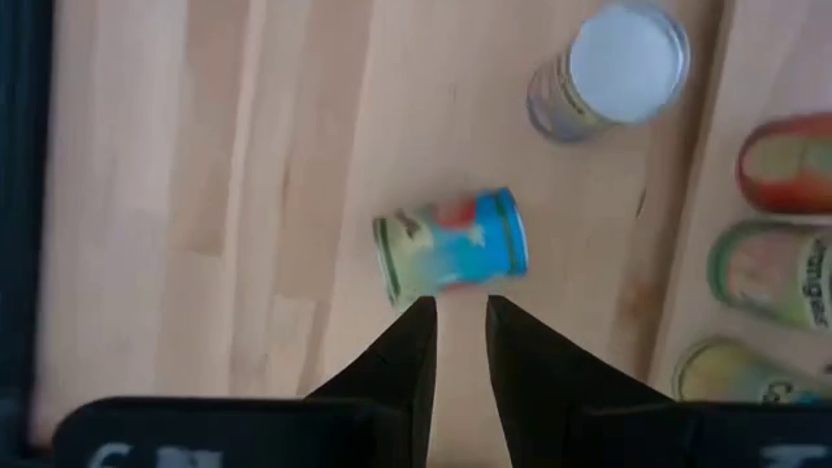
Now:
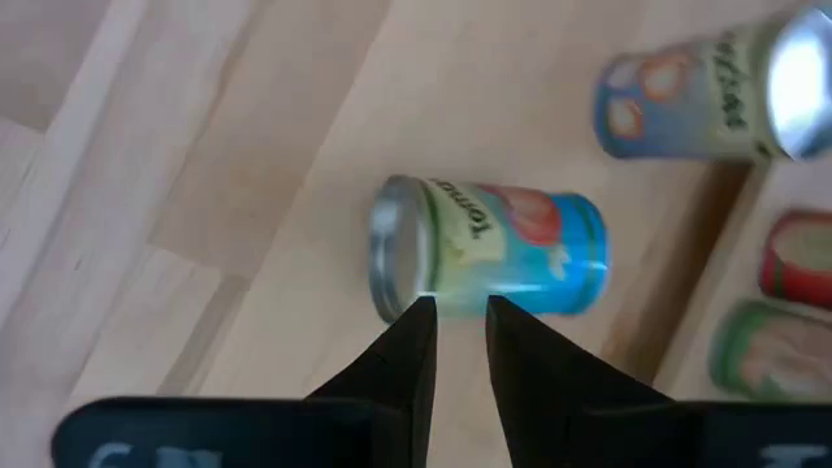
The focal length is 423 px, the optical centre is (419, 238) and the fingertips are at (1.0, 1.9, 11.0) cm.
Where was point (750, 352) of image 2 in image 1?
[730, 272]
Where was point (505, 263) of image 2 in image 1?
[434, 247]
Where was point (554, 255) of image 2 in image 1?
[472, 233]
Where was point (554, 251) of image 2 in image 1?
[472, 231]
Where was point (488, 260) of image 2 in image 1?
[422, 250]
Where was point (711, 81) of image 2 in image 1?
[559, 89]
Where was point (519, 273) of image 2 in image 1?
[448, 251]
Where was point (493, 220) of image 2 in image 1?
[421, 224]
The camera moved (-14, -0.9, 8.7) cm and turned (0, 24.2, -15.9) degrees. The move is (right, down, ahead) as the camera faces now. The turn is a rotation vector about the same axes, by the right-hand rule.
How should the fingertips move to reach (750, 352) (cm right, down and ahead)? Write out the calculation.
Same point in image 1: (730, 272)
Lens distortion: small
Corrected for the turn = (730, 272) rotated by (0, -24.2, 15.9) degrees = (495, 314)
Disparity in x = 495 − 750 = -255 px
Pixels from centre = 495 − 419 = 76 px
Depth = (focal length × move right − pixels from centre × move ahead) / disparity = (423 × (-14) − 76 × 8.7) / (-255) = (-5922 − 661.2) / (-255) = -6583.2 / (-255) = 25.8 cm
Right of the camera ≈ 20.5 cm
Down from the camera ≈ 7.1 cm
Offset = (right, down, depth) − fingertips = (20.5, 7.1, 25.8) − (1.0, 1.9, 11.0) = (19.5, 5.2, 14.8) cm
Between the fingers? no
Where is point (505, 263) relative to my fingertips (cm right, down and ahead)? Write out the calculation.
Same point in image 1: (434, 247)
Lens distortion: small
Corrected for the turn = (434, 247) rotated by (0, -24.2, 15.9) degrees = (246, 225)
Disparity in x = 246 − 505 = -259 px
Pixels from centre = 246 − 419 = -173 px
Depth = (focal length × move right − pixels from centre × move ahead) / disparity = (423 × (-14) − (-173) × 8.7) / (-259) = (-5922 − (-1505.1)) / (-259) = -4416.9 / (-259) = 17.1 cm
Right of the camera = (x − centre x) × depth / focal length = (505 − 419) × 17.1 / 423 = 3.5 cm
Down from the camera = (y − centre y) × depth / focal length = (263 − 238) × 17.1 / 423 = 1.0 cm
Offset = (right, down, depth) − fingertips = (3.5, 1.0, 17.1) − (1.0, 1.9, 11.0) = (2.5, -0.9, 6.1) cm
Between the fingers? no
